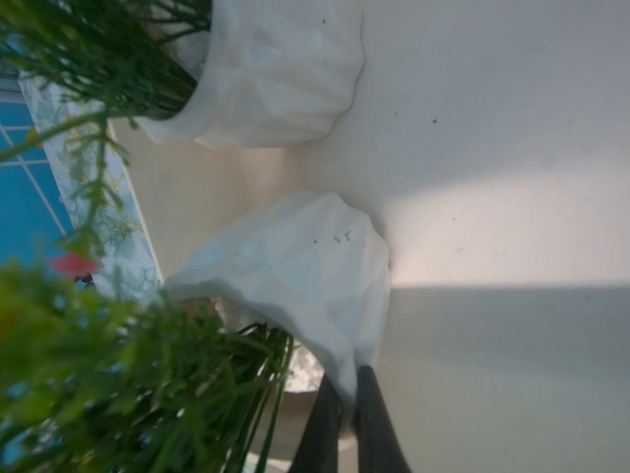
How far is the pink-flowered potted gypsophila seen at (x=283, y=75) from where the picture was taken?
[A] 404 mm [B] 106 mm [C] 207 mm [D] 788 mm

B

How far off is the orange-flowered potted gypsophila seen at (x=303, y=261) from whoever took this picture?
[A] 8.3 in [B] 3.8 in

B

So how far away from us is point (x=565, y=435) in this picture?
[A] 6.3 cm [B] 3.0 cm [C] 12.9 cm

C

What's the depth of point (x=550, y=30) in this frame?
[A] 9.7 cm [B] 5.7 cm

A

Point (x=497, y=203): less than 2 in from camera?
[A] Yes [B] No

B

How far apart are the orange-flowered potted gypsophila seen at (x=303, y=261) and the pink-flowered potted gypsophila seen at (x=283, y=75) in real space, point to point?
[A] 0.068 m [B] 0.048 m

A

